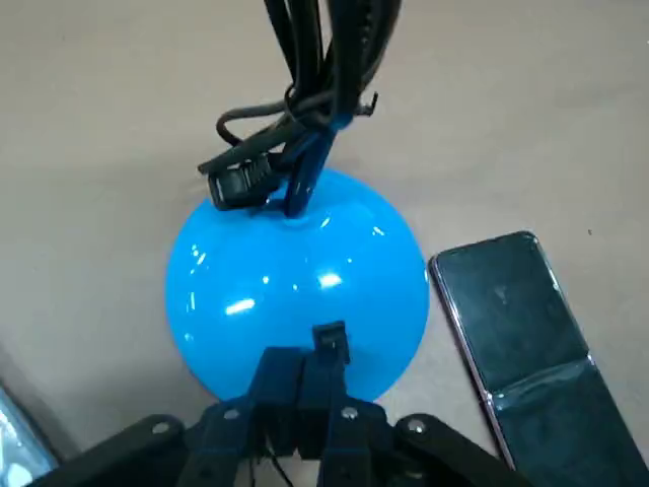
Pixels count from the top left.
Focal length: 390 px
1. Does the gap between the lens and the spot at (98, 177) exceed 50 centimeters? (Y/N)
N.
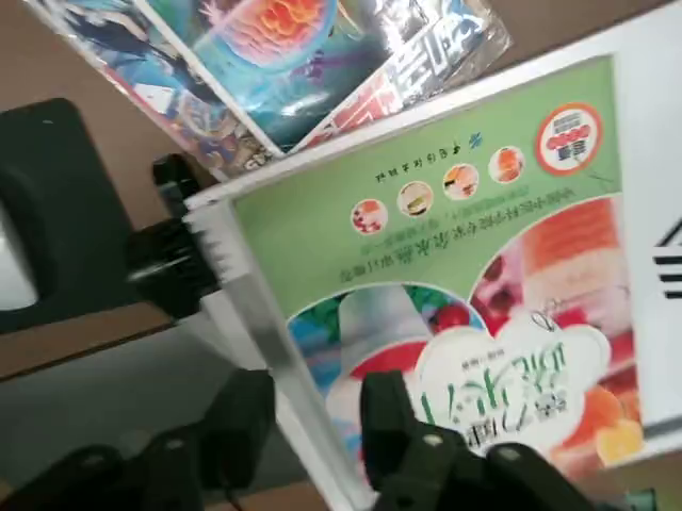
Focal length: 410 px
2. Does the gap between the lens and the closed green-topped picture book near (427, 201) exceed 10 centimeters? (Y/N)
Y.
